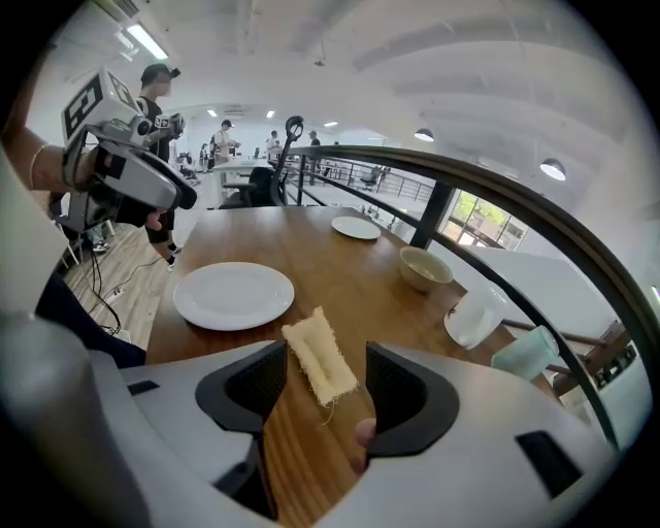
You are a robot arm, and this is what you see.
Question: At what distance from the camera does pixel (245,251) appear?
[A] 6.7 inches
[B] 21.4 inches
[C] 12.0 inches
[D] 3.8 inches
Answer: C

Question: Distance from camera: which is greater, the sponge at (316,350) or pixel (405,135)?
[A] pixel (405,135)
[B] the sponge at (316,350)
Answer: A

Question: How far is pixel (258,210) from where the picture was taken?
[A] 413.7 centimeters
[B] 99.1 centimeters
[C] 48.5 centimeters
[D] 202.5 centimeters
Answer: C

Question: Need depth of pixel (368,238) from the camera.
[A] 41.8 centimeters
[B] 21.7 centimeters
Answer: A

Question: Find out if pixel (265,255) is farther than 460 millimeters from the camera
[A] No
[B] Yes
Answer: A

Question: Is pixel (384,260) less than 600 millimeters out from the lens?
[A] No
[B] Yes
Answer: B

